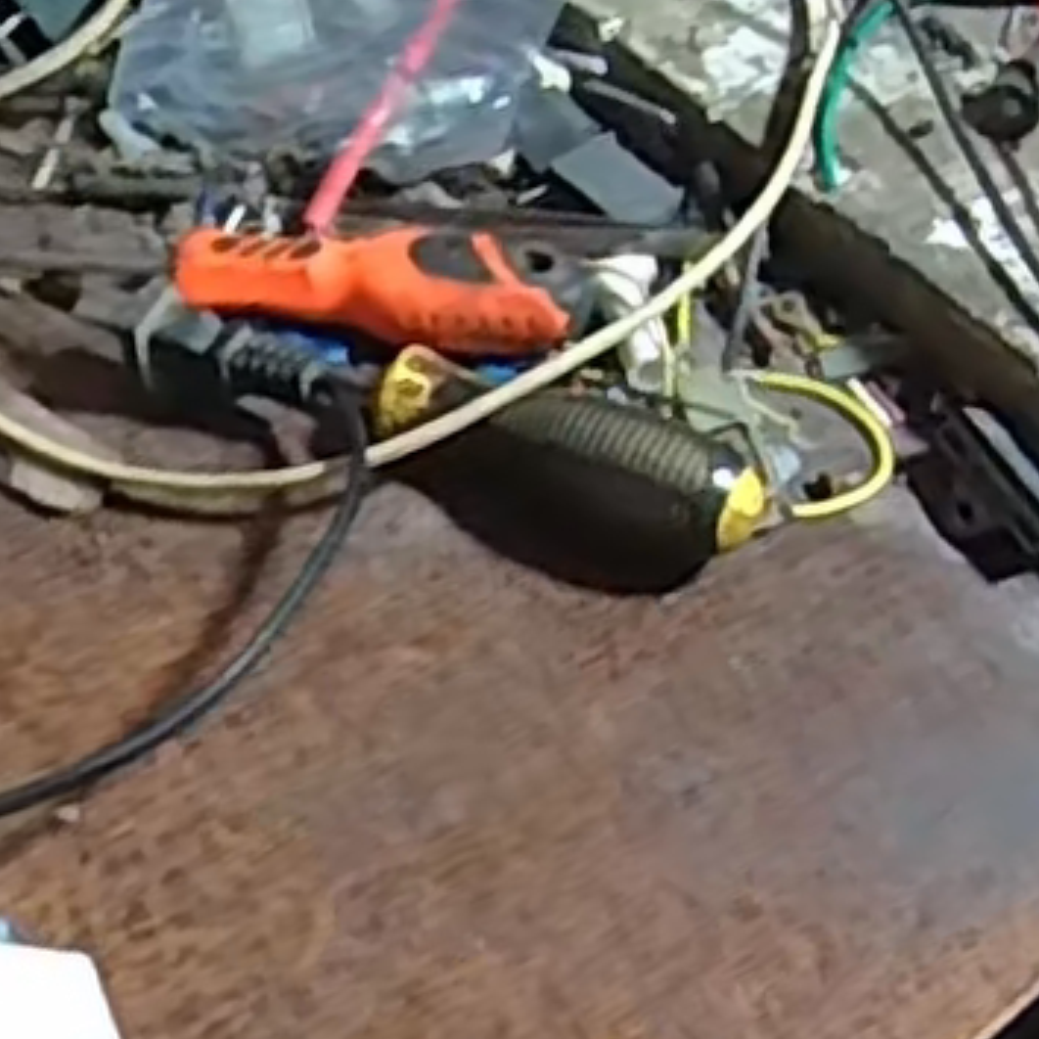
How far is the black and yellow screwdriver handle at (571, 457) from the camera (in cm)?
37.1
